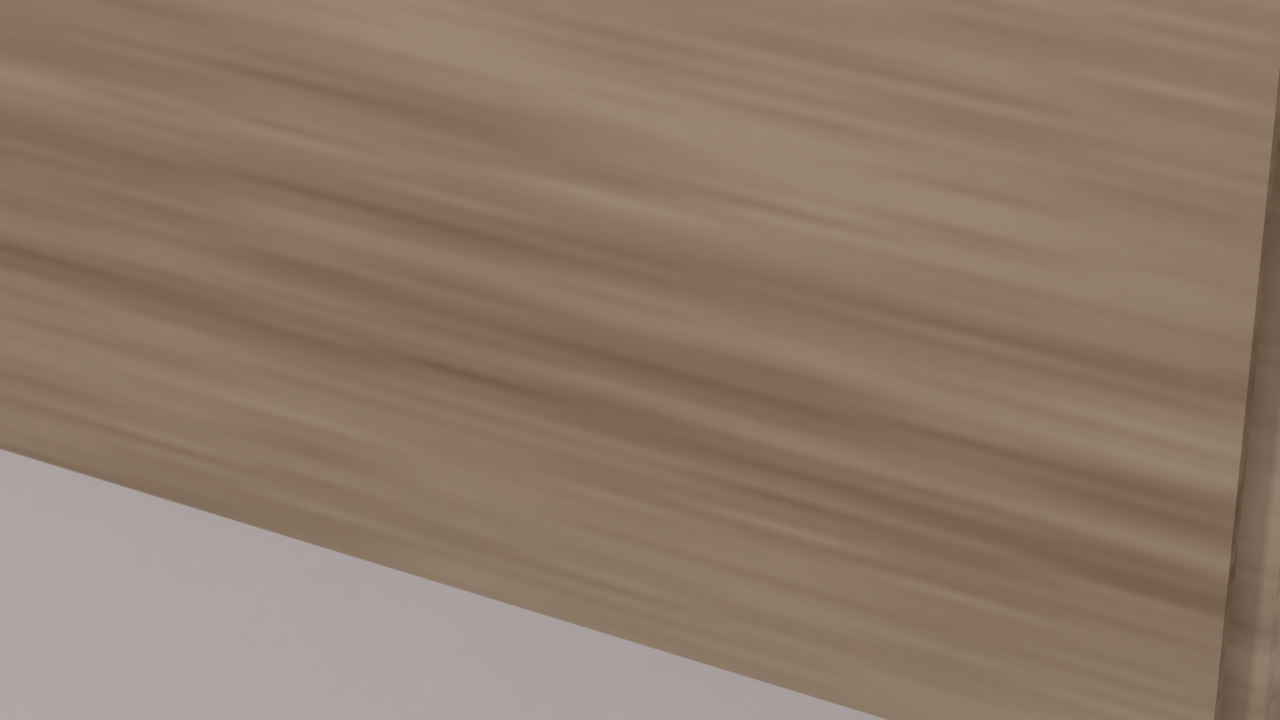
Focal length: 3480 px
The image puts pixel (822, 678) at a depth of 61 centimetres.
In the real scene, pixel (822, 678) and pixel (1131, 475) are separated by 8 centimetres, point to point.
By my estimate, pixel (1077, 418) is 56 centimetres from the camera.
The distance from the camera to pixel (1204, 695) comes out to 57 centimetres.
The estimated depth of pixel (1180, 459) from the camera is 55 centimetres.
